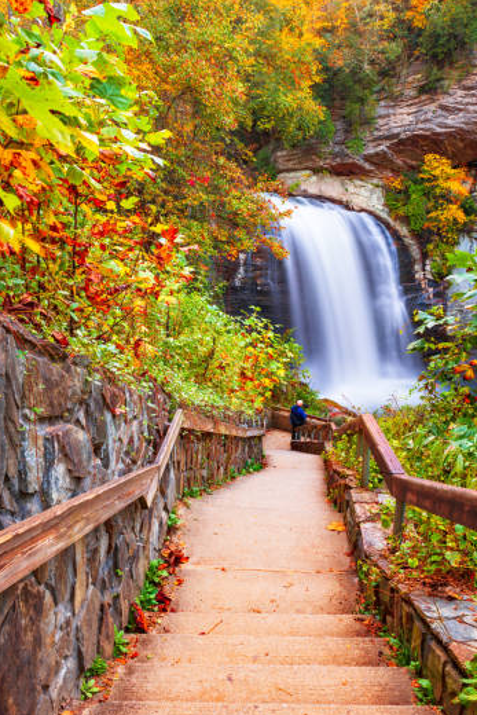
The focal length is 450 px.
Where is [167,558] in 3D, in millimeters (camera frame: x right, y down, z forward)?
(-588, 1664, 3700)

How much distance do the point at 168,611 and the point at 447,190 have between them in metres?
20.8

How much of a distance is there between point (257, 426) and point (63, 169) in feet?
31.6

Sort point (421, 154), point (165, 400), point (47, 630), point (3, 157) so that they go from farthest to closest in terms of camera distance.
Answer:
point (421, 154)
point (165, 400)
point (47, 630)
point (3, 157)

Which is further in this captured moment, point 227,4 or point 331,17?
point 331,17

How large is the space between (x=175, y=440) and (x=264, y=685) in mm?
2356

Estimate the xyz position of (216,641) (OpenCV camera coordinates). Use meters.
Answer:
(-0.12, 1.61, 2.52)

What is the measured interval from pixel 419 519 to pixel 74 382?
2.18 m

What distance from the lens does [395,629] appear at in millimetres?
2463

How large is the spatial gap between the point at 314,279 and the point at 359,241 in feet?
10.3

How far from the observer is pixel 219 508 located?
16.9 ft

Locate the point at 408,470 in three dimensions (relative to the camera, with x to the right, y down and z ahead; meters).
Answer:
(1.43, 0.95, 3.72)

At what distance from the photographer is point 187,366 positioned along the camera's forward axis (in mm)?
6508

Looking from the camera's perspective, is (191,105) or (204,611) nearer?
(204,611)

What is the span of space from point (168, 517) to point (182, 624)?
4.57ft

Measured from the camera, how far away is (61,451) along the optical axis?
75.1 inches

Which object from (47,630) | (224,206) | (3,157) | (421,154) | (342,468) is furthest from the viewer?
(421,154)

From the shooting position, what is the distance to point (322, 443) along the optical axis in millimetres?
12803

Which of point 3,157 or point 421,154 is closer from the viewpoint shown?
point 3,157

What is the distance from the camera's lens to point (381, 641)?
244cm

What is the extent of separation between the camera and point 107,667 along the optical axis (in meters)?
2.24

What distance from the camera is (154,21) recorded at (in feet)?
27.9

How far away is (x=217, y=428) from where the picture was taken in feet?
19.9
